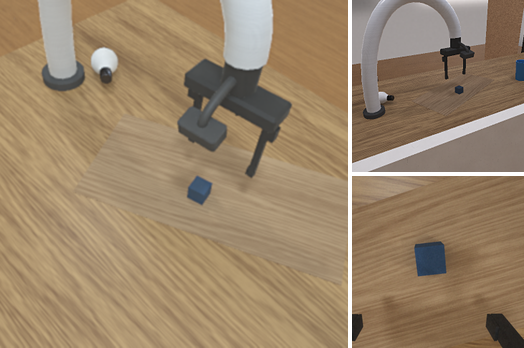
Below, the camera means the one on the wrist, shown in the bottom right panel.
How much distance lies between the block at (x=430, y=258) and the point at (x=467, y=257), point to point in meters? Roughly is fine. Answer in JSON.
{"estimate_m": 0.06}
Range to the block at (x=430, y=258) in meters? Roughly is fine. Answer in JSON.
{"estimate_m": 0.16}
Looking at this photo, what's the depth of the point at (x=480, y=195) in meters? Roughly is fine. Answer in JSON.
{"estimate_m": 0.18}
